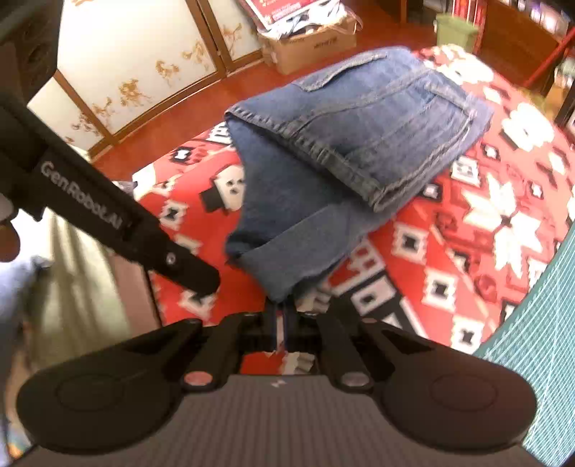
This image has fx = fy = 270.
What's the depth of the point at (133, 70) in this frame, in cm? around 101.1 cm
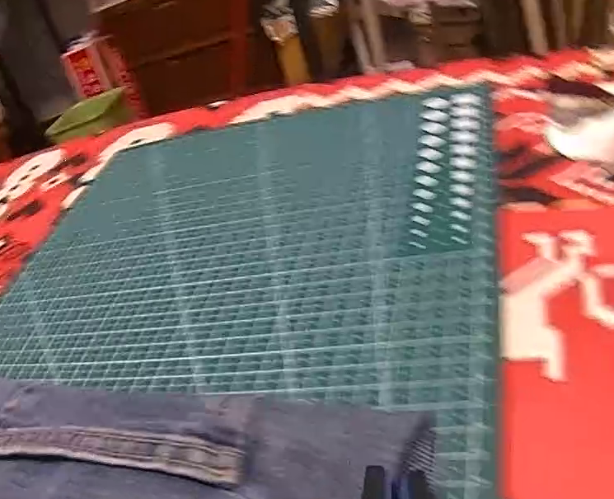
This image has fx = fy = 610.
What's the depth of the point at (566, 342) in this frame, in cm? around 19.9 cm
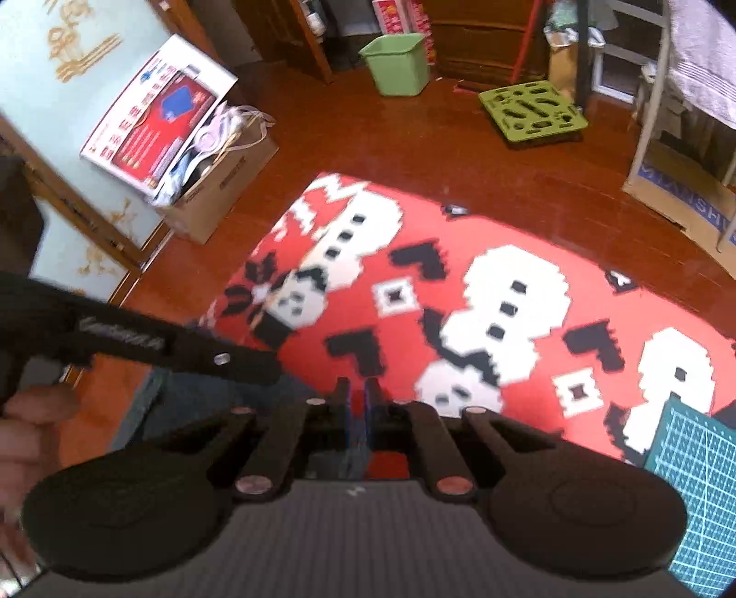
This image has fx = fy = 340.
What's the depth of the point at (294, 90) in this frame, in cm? around 151.5 cm
